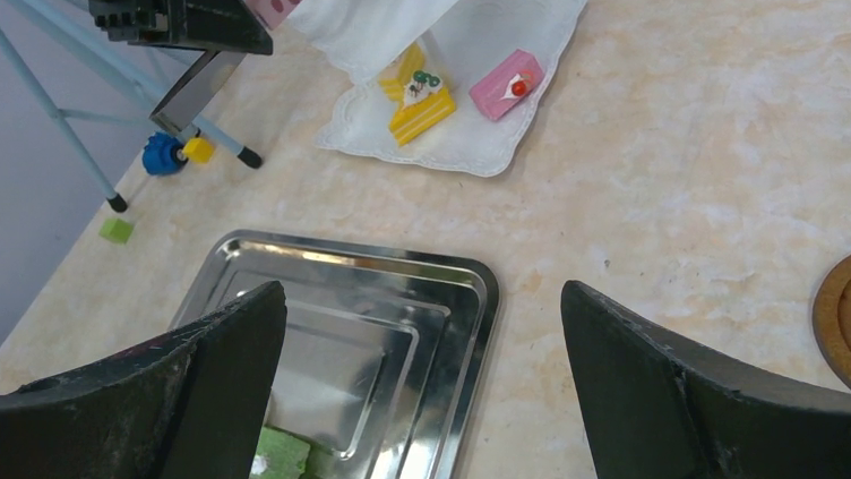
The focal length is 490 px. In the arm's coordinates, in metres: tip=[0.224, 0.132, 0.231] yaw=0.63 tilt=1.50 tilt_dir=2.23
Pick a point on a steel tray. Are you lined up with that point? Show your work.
Steel tray: pixel (394, 308)
Spot straight below the gripper: (565, 442)
Offset right in the picture ≈ -0.127 m
Offset up in the picture ≈ 0.117 m
Picture right, in the arm's axes = (cos(yaw), sin(yaw)) = (cos(0.63), sin(0.63)) = (0.808, 0.589)
Picture up, in the arm's axes = (-sin(yaw), cos(yaw)) = (-0.589, 0.808)
Move = offset right × picture right + offset up × picture up = -0.127 × (0.808, 0.589) + 0.117 × (-0.589, 0.808) = (-0.172, 0.020) m
Goal = tip + move = (0.224, 0.132) + (-0.172, 0.020) = (0.052, 0.152) m
Length of the move = √((-0.172)² + 0.020²) = 0.173 m
Lined up (within 0.02 m)? 0.173 ≥ 0.02, so no
